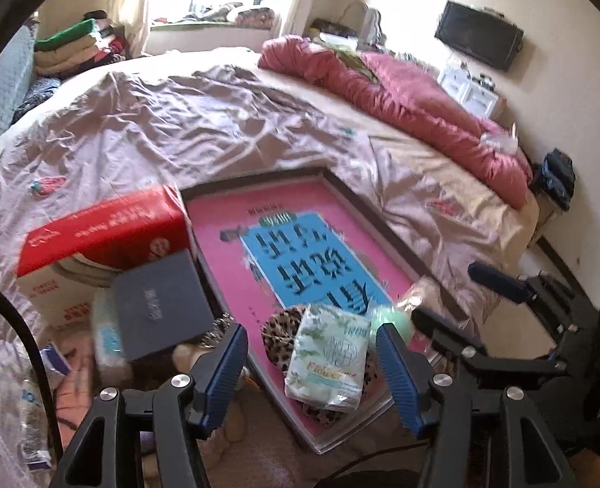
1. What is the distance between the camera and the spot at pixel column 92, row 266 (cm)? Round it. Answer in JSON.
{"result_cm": 16}
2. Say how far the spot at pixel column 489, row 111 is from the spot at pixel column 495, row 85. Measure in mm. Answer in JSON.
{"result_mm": 423}
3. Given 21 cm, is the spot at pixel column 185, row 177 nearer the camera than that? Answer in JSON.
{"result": false}
